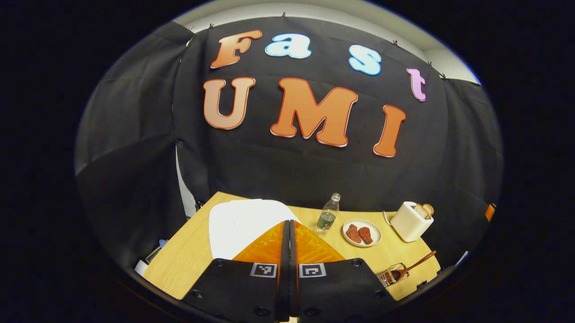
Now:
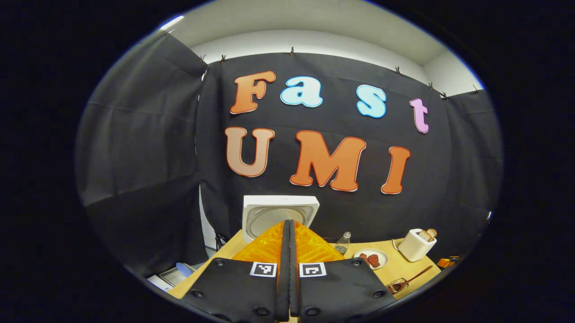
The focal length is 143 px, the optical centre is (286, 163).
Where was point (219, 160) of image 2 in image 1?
[197, 117]
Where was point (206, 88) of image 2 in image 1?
[189, 51]
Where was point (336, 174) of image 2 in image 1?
[323, 125]
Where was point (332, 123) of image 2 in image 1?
[320, 74]
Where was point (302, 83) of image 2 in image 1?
[289, 39]
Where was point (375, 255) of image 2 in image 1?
[367, 229]
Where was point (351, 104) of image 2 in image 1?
[343, 59]
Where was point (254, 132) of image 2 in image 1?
[233, 81]
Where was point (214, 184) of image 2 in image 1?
[191, 143]
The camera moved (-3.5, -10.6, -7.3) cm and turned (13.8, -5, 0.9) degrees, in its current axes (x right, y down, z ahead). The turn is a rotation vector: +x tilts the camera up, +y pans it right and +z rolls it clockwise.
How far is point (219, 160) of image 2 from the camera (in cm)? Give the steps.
Same point in image 1: (197, 117)
Lens distortion: too large to triangulate
Estimated depth ≈ 87.9 cm
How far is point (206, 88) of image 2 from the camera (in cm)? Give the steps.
Same point in image 1: (189, 51)
Lens distortion: too large to triangulate
Estimated depth ≈ 80.9 cm
